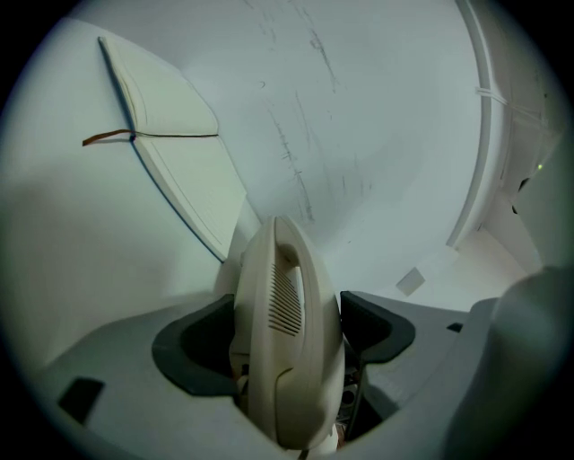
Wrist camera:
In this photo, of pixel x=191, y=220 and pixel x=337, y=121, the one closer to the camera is pixel x=191, y=220.
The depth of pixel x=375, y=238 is 510 millimetres.
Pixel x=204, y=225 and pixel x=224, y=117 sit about 242 millimetres from each other.
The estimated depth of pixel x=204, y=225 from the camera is 133 millimetres.
